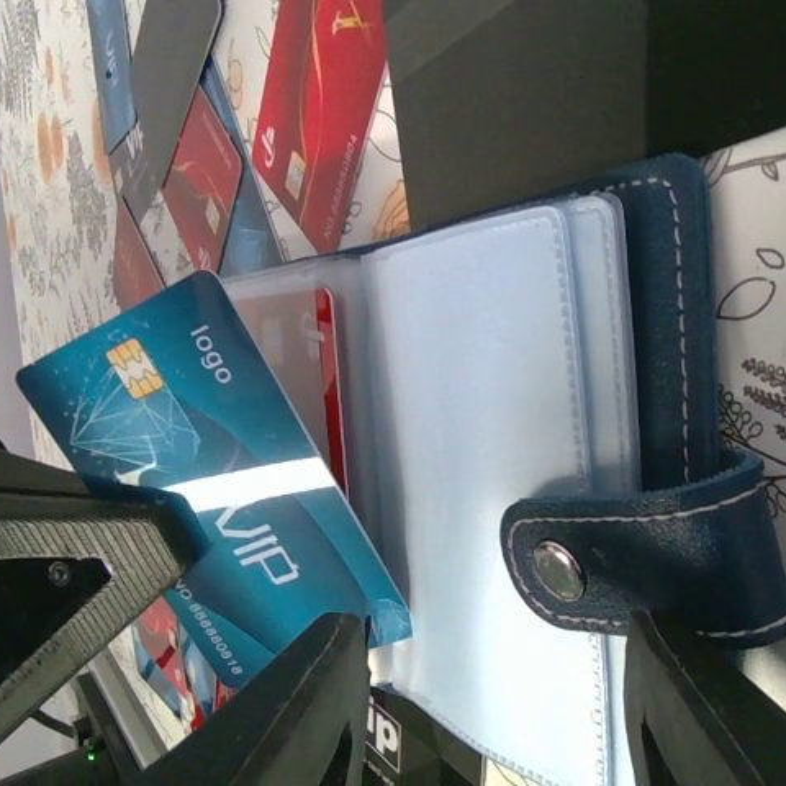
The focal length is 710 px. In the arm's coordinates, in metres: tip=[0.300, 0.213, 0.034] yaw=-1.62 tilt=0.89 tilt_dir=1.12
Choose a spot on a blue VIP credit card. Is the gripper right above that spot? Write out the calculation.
Blue VIP credit card: pixel (158, 400)
Where the gripper would land: (567, 623)
Offset right in the image ≈ -0.080 m
Offset up in the image ≈ 0.029 m
Image right, in the arm's axes = (cos(yaw), sin(yaw)) = (cos(-1.62), sin(-1.62)) = (-0.049, -0.999)
Image up, in the arm's axes = (-sin(yaw), cos(yaw)) = (0.999, -0.049)
Move = offset right × image right + offset up × image up = -0.080 × (-0.049, -0.999) + 0.029 × (0.999, -0.049) = (0.033, 0.078) m
Goal = tip + move = (0.300, 0.213) + (0.033, 0.078) = (0.333, 0.291) m
Length of the move = √(0.033² + 0.078²) = 0.085 m
Lined up (within 0.02 m)? 0.085 ≥ 0.02, so no
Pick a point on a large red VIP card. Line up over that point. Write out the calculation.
Large red VIP card: pixel (326, 41)
Where the gripper would land: (567, 623)
Offset right in the image ≈ -0.087 m
Offset up in the image ≈ 0.108 m
Image right, in the arm's axes = (cos(yaw), sin(yaw)) = (cos(-1.62), sin(-1.62)) = (-0.049, -0.999)
Image up, in the arm's axes = (-sin(yaw), cos(yaw)) = (0.999, -0.049)
Move = offset right × image right + offset up × image up = -0.087 × (-0.049, -0.999) + 0.108 × (0.999, -0.049) = (0.112, 0.082) m
Goal = tip + move = (0.300, 0.213) + (0.112, 0.082) = (0.412, 0.295) m
Length of the move = √(0.112² + 0.082²) = 0.139 m
Lined up before the move (within 0.02 m)? 0.139 ≥ 0.02, so no
